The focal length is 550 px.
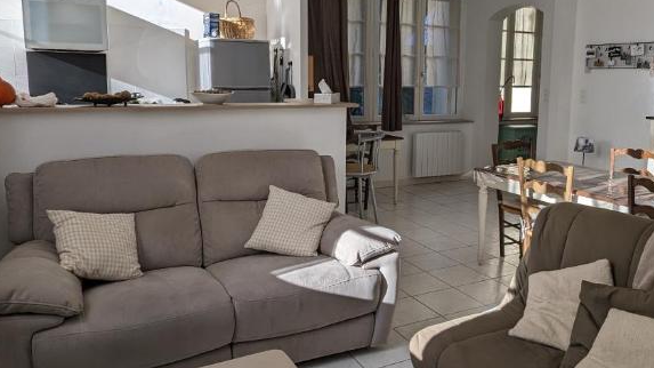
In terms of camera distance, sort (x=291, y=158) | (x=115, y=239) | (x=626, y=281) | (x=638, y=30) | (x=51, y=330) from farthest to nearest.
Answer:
(x=638, y=30)
(x=291, y=158)
(x=115, y=239)
(x=51, y=330)
(x=626, y=281)

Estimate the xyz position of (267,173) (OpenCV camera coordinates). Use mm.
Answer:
(-325, -67, 3206)

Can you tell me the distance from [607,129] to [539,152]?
106 centimetres

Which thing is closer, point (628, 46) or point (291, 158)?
point (291, 158)

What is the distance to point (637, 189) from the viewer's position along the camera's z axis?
9.55 ft

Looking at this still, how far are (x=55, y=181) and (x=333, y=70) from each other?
3729mm

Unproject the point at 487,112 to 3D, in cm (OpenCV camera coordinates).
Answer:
(218, -96, 716)

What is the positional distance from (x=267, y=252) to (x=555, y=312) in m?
1.55

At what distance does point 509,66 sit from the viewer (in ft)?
24.2

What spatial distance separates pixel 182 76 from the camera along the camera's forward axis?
5376 millimetres

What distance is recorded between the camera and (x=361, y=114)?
6800mm

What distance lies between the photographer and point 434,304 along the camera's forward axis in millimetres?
3377

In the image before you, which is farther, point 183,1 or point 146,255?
point 183,1

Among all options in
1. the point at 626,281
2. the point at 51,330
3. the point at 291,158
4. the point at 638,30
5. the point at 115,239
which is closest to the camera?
the point at 626,281

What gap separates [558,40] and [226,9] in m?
3.48

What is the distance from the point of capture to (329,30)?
19.8 ft

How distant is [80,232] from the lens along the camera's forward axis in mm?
2662

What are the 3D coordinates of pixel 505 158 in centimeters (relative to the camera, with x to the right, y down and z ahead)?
(257, -37, 764)

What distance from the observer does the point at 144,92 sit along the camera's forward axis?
5.29 m

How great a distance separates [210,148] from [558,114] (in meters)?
3.91

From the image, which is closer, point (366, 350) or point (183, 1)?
point (366, 350)

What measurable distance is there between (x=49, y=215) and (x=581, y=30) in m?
5.06

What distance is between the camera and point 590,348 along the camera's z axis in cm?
170
